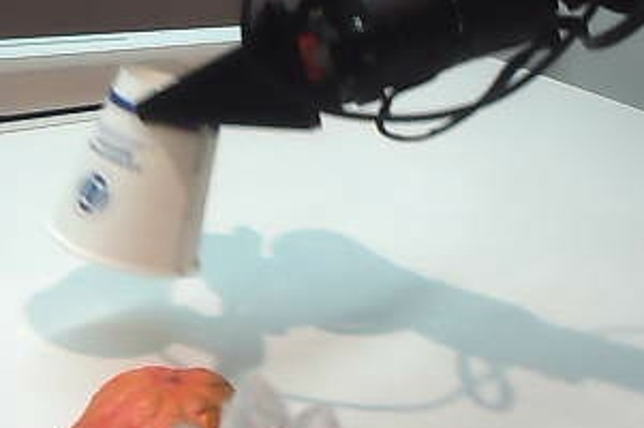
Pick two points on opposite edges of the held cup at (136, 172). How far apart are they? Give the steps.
True span ≈ 9.5 cm
Opposite edges: (123, 268), (152, 67)
Span in pixels = √((152 - 123)² + (268 - 67)²) = 203 px
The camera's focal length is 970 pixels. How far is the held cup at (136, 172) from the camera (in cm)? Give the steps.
Distance from the camera = focal length × true span / span in pixels = 970 × 9.5 / 203 = 45.4 cm
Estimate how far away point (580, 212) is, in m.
0.802
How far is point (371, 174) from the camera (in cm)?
78.5
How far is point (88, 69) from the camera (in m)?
0.892
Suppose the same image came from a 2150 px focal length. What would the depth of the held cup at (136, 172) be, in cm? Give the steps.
Distance from the camera = focal length × true span / span in pixels = 2150 × 9.5 / 203 = 100.6 cm
